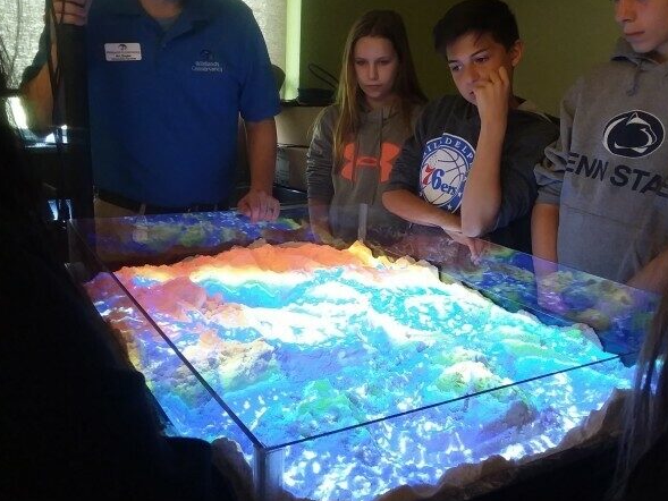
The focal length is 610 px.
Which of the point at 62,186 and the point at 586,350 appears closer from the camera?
the point at 586,350

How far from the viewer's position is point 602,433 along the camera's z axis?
78cm

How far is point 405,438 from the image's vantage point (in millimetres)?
653

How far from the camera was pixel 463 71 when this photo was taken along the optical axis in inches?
59.3

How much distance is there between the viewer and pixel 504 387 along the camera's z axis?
0.68m

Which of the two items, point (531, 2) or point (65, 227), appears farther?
point (531, 2)

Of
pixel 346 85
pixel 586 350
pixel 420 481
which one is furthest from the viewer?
pixel 346 85

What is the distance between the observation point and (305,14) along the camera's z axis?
3.40 meters

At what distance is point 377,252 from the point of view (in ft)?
5.21

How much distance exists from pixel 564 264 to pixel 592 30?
2.38 metres

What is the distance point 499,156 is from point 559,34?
7.57ft

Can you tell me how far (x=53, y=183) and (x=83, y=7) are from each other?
1.21 ft

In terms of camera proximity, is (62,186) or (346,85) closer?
(62,186)

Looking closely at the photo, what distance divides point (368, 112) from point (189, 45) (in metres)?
0.57

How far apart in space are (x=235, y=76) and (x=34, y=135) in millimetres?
729

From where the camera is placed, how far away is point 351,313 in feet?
3.92

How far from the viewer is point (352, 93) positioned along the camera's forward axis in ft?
6.11

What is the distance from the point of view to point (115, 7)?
61.1 inches

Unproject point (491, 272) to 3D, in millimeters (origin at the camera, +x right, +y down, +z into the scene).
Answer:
(344, 48, 1333)

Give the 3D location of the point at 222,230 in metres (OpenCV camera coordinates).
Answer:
(-0.28, -0.05, 1.56)

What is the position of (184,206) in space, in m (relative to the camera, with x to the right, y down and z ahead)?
(-0.41, -0.12, 1.68)

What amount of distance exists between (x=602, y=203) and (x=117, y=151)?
1.19 metres

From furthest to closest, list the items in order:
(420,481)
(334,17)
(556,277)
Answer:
(334,17)
(556,277)
(420,481)
